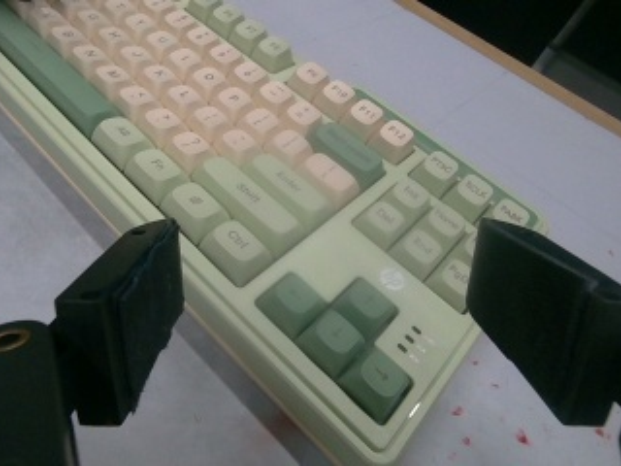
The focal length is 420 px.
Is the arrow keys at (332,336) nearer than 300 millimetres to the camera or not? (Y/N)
Y
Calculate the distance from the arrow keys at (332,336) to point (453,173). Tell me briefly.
It's about 104 millimetres.
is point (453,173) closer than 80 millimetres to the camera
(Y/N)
N
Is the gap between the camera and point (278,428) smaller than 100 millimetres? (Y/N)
N
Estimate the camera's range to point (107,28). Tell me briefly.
That's 212 millimetres.
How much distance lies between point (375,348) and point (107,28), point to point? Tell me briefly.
The distance is about 204 millimetres.
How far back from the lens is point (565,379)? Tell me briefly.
I'd estimate 75 millimetres.
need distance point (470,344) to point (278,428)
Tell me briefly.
Roughly 76 millimetres in a straight line.
